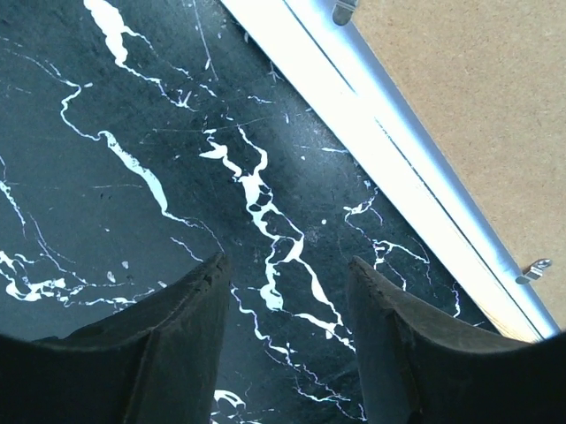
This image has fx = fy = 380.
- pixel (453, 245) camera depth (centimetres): 21.3
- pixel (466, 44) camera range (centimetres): 15.7
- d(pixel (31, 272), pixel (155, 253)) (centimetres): 6.7
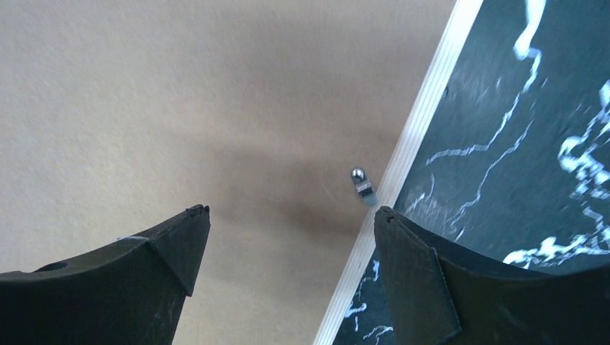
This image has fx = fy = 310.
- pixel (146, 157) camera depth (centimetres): 18.3
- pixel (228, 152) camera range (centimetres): 17.6
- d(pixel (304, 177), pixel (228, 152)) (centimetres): 4.5
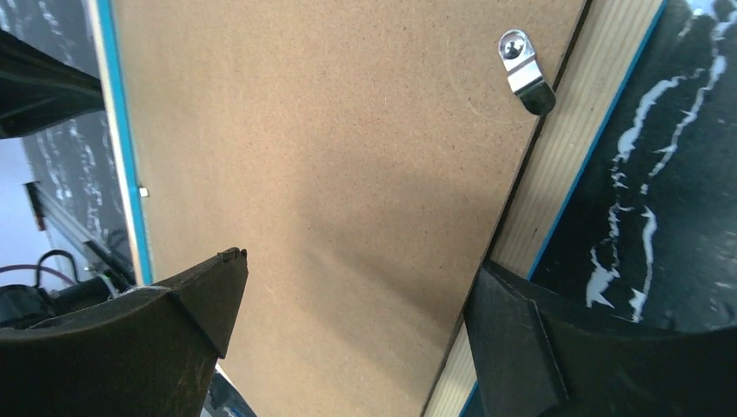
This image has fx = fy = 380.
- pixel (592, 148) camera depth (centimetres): 11.5
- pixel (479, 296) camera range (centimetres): 12.5
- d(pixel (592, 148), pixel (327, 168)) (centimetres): 10.5
